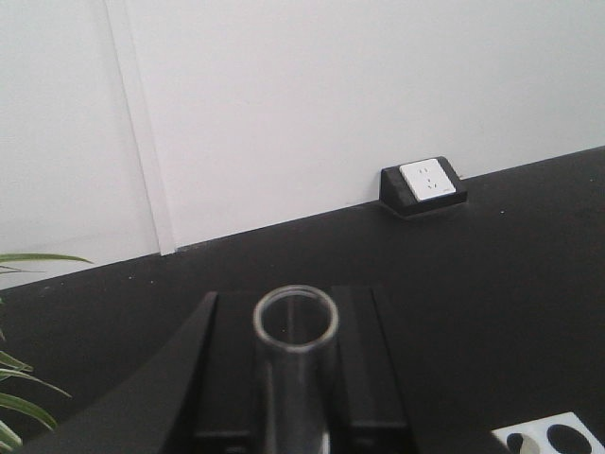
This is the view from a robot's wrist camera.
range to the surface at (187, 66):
71.3cm
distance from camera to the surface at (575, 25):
95.9cm
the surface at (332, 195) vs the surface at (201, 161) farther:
The surface at (332, 195)
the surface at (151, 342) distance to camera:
62.0cm
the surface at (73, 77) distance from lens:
66.1cm
